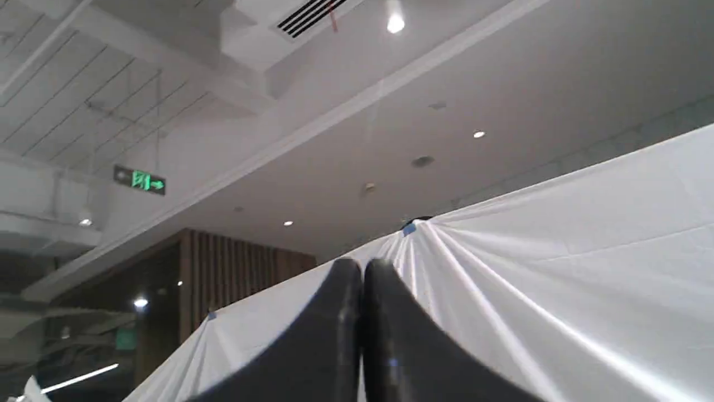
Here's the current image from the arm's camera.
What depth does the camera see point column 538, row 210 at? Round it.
roughly 0.94 meters
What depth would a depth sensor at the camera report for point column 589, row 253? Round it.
roughly 0.89 meters
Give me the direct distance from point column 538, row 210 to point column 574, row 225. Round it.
roughly 0.07 meters
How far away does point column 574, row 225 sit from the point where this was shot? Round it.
roughly 0.91 meters
